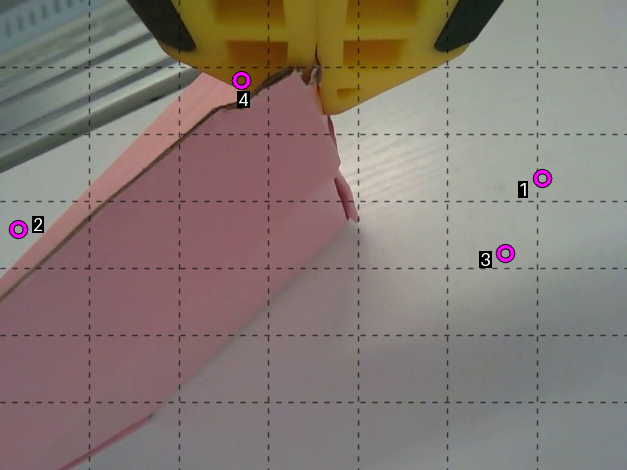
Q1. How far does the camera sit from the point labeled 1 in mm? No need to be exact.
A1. 189 millimeters.

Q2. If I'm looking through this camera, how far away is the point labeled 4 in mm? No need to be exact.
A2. I'd say 73 millimeters.

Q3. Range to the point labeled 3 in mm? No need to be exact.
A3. I'd say 184 millimeters.

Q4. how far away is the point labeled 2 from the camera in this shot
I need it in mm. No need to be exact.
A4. I'd say 253 millimeters.

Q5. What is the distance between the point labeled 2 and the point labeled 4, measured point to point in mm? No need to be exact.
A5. That's roughly 259 millimeters.

